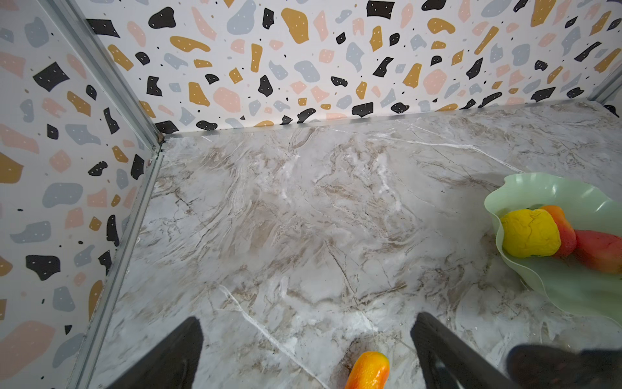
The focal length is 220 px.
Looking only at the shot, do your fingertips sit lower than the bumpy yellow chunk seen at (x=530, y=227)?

Yep

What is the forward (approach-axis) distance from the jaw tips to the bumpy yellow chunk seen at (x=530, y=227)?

8.2 in

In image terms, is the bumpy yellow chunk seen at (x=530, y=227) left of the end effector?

Nope

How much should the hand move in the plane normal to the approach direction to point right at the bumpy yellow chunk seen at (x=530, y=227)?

13.1 in to the right; 3.4 in down

